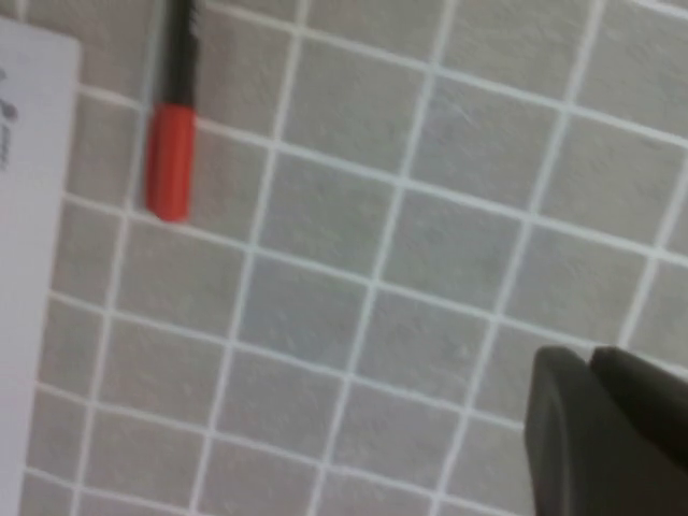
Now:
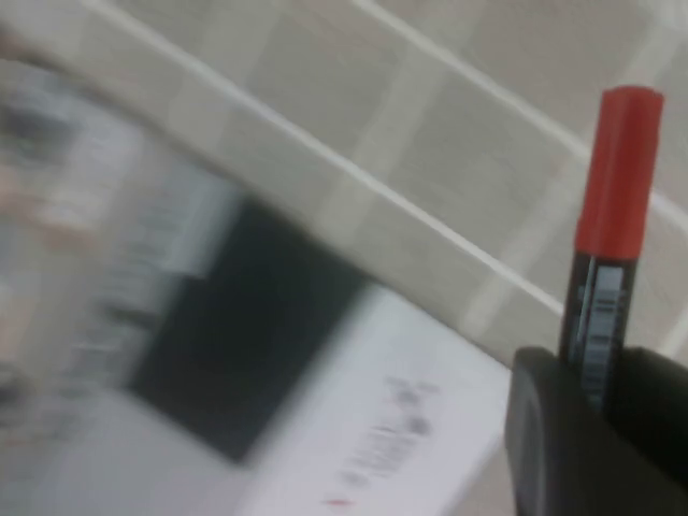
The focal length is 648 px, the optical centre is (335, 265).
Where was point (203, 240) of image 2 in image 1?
out of view
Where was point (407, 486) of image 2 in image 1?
[32, 179]
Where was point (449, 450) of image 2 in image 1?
[48, 135]
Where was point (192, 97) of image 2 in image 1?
out of view
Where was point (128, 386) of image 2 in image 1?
out of view
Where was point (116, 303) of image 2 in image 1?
out of view
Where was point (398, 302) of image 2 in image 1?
out of view
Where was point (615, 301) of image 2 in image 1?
out of view
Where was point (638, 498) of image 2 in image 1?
on the gripper
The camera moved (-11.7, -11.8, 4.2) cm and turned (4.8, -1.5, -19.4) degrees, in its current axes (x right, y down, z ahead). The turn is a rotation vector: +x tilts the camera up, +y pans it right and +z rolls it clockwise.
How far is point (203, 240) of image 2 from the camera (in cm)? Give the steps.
Match in image 1: out of view, so can't triangulate
Depth by eye ≈ 20.4 cm
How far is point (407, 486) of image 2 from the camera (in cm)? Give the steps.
Match in image 1: (32, 179)
Lens distortion: small
With the camera's turn undone = (32, 179) rotated by (-4.8, 1.5, 19.4) degrees = (92, 143)
Parallax in y = 143 − 486 = -343 px
Pixels from centre = 143 − 265 = -122 px
Depth = (focal length × move down − pixels from centre × move ahead) ÷ parallax = (648 × (-11.8) − (-122) × 4.2) ÷ (-343) = (-7646.4 − (-512.4)) ÷ (-343) = -7134 ÷ (-343) = 20.8 cm
